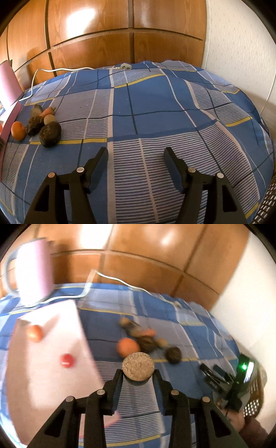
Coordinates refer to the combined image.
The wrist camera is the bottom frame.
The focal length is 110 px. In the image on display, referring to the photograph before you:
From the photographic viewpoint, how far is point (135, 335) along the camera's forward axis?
0.799 ft

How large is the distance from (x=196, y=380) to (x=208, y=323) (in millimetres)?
393

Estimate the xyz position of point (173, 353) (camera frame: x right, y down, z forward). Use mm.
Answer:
(82, 20, 227)

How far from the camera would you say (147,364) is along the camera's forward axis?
0.107 metres

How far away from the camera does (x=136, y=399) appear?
0.522ft

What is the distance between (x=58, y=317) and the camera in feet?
0.691

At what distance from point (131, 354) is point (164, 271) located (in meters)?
0.472

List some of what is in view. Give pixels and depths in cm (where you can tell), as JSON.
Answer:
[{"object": "pink-white box", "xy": [51, 348], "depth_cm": 16.1}, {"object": "orange-brown round fruit", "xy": [34, 332]}]

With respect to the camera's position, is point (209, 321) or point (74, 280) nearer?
point (74, 280)

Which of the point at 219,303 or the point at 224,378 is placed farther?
the point at 219,303

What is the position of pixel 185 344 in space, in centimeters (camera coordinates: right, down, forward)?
(14.6, 0.0, 29.5)

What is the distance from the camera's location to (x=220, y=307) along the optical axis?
54.4cm

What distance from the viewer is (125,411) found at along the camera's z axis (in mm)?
141

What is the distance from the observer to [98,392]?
2.79 inches

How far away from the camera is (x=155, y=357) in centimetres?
23.1

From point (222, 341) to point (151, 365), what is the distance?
43.1cm

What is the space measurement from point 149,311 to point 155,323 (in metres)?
0.056

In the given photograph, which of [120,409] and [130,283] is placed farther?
[130,283]
